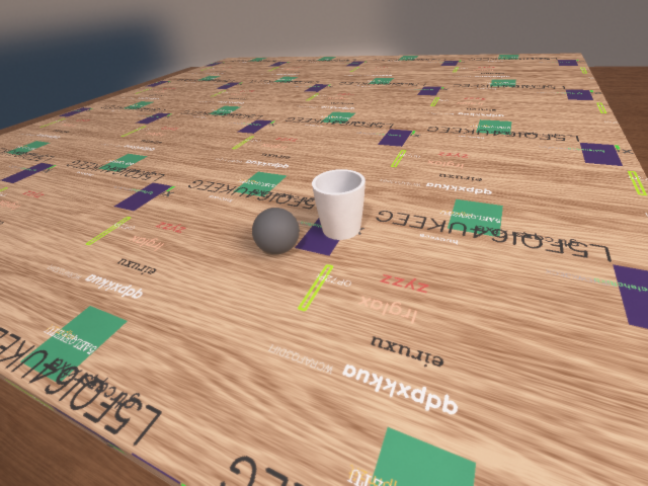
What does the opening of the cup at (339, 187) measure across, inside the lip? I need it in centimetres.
4.2 cm
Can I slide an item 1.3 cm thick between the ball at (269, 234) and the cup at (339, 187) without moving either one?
yes
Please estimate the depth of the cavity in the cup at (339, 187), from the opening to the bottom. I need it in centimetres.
4.4 cm
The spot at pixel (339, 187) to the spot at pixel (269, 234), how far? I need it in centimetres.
9.0 cm
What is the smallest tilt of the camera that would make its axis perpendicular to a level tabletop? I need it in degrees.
52°
